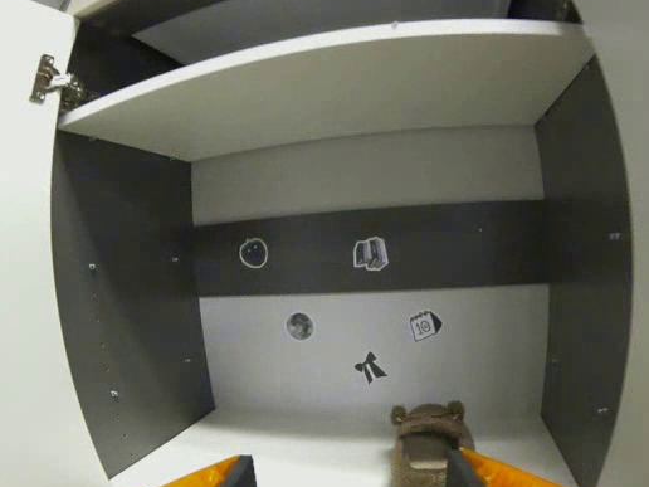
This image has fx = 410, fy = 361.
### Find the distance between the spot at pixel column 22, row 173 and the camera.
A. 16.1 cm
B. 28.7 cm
B

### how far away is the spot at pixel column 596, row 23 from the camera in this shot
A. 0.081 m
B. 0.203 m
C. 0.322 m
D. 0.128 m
B

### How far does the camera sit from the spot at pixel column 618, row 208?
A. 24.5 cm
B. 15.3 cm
A

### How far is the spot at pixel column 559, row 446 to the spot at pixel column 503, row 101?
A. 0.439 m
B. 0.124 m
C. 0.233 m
A

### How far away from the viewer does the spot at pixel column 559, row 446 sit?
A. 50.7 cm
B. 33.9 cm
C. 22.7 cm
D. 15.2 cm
B

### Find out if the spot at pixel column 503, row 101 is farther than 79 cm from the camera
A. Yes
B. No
B

